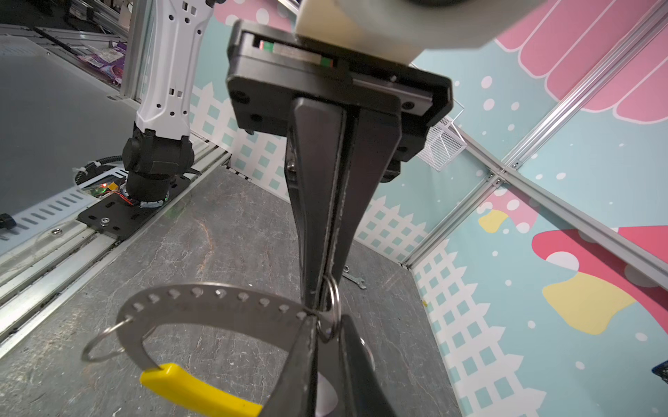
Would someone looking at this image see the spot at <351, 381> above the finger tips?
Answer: no
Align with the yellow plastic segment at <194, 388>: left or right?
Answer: left
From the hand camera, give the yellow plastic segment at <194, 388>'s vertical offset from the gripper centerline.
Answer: 4.0 cm down
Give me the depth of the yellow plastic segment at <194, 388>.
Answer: 11.3 cm
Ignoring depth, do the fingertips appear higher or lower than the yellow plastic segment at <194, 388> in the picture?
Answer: higher
